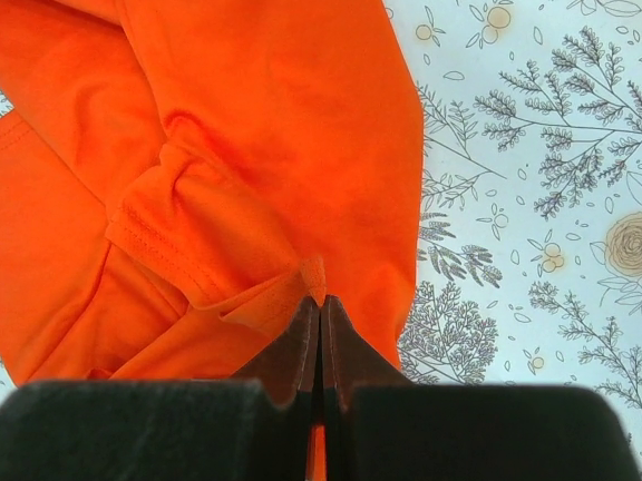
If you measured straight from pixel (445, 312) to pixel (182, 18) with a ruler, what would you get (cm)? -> 22.1
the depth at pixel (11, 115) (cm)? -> 24.9
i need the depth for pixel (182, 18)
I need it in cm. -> 22.9
